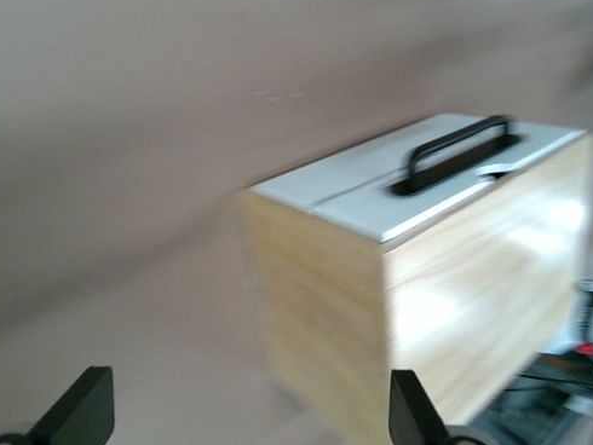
How do the spot at (374,127) and the spot at (430,226) compare, which is closer to the camera? Answer: spot at (430,226)
Which object has the greater depth, the spot at (253,328) or the spot at (127,97)? Answer: spot at (253,328)
Of the two, the spot at (563,24) and the spot at (124,295), which one is farther back? Answer: spot at (563,24)
